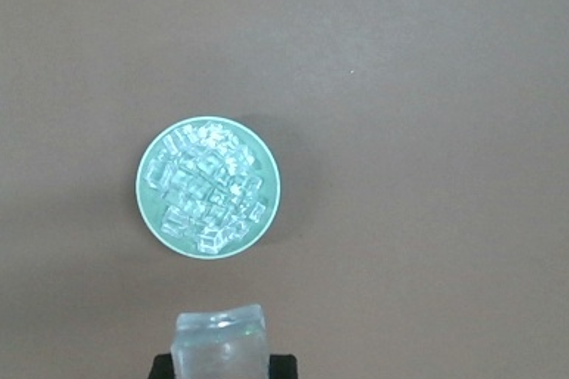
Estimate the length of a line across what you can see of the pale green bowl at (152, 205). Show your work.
True span ≈ 13.5 cm
Opposite edges: (136, 188), (279, 188)
Span in pixels = 279 - 136 = 143 px
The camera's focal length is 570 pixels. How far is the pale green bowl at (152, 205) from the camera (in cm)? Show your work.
Depth = focal length · true span / span in pixels = 570 · 13.5 / 143 = 53.8 cm
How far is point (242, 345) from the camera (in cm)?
15.4
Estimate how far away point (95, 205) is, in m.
0.585
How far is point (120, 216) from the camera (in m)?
0.587
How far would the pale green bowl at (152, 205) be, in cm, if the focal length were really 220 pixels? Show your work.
Depth = focal length · true span / span in pixels = 220 · 13.5 / 143 = 20.8 cm
